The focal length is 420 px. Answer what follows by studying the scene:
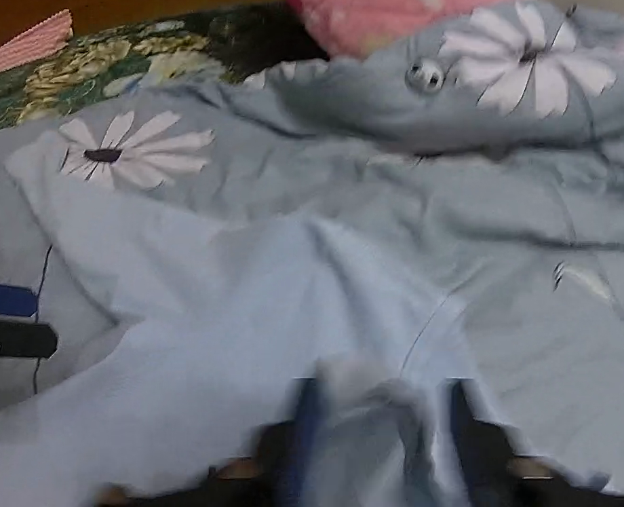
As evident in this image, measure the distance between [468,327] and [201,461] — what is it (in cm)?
19.0

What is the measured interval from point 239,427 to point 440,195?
212 mm

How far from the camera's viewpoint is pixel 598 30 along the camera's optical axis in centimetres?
48.5

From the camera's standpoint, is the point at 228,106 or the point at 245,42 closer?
the point at 228,106

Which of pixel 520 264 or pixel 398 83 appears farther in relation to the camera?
pixel 398 83

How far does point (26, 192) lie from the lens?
369 millimetres

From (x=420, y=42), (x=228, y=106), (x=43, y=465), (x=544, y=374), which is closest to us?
(x=43, y=465)

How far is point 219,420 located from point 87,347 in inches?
4.44

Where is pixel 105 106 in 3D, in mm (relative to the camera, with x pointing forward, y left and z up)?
(481, 279, 194)

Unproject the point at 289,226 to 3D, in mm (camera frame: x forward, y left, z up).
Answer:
(277, 15, 18)

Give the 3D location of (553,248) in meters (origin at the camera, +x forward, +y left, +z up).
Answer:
(0.306, -0.199, 0.007)

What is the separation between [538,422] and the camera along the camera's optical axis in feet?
0.718

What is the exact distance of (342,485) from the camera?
7.20 inches

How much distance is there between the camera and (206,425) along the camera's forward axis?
0.224 m

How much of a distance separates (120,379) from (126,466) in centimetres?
5.7

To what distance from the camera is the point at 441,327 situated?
9.43 inches

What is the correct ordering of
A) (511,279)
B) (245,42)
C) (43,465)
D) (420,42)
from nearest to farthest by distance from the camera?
(43,465), (511,279), (420,42), (245,42)

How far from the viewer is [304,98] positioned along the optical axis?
0.407 metres

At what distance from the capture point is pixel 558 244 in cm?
31.0

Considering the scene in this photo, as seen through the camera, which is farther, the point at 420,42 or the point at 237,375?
the point at 420,42

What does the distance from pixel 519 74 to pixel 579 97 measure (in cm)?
6.5

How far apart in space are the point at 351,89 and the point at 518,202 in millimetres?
178

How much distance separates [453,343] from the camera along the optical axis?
0.817 ft
